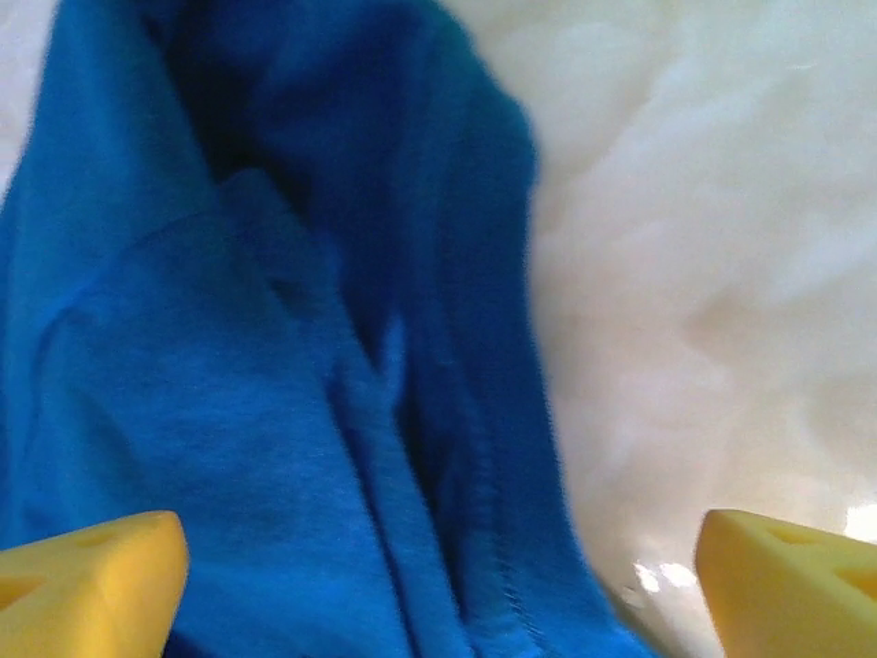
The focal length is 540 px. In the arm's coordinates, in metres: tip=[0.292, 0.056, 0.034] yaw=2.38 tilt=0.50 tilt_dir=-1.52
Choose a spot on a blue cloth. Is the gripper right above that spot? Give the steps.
Blue cloth: pixel (266, 329)
Spot straight below the gripper: (471, 501)
Error right in the picture ≈ -0.036 m
Error up in the picture ≈ 0.035 m
Picture right, in the arm's axes = (cos(yaw), sin(yaw)) = (cos(2.38), sin(2.38)) = (-0.724, 0.690)
Picture up, in the arm's axes = (-sin(yaw), cos(yaw)) = (-0.690, -0.724)
Move = error right * picture right + error up * picture up = -0.036 * (-0.724, 0.690) + 0.035 * (-0.690, -0.724) = (0.002, -0.050) m
Target = tip + move = (0.292, 0.056) + (0.002, -0.050) = (0.294, 0.006) m
Length of the move = sqrt(0.002^2 + (-0.050)^2) = 0.050 m
Lined up (within 0.02 m)? 0.050 >= 0.02, so no
